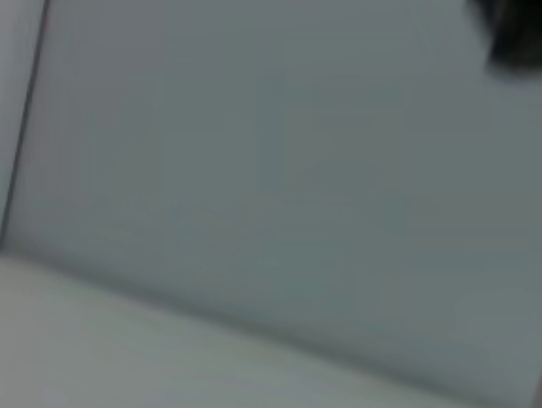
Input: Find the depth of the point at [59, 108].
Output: 710 millimeters.
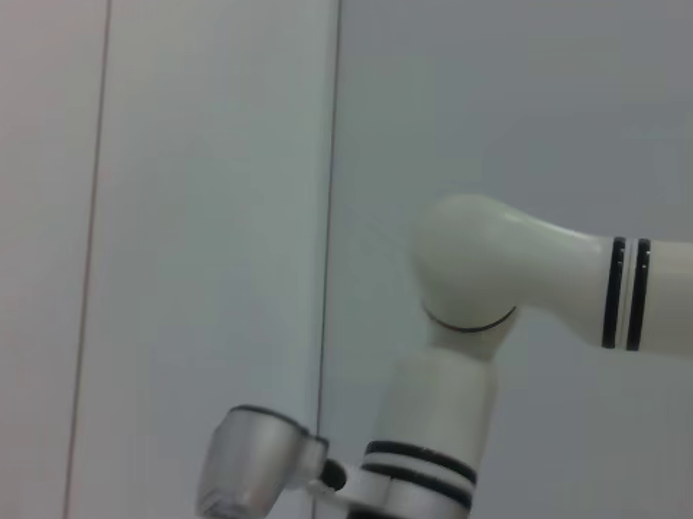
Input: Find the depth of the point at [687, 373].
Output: 767 millimeters.
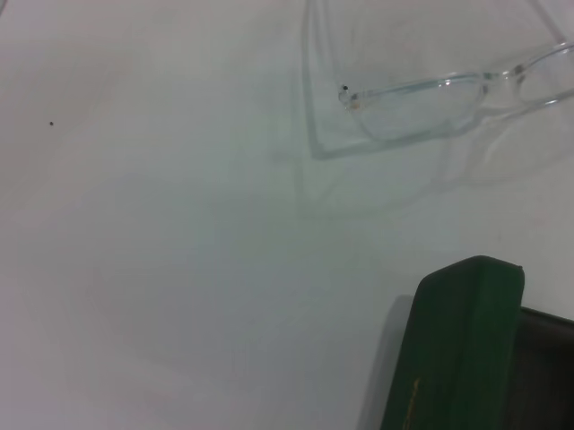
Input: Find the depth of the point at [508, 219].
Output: 267 millimeters.
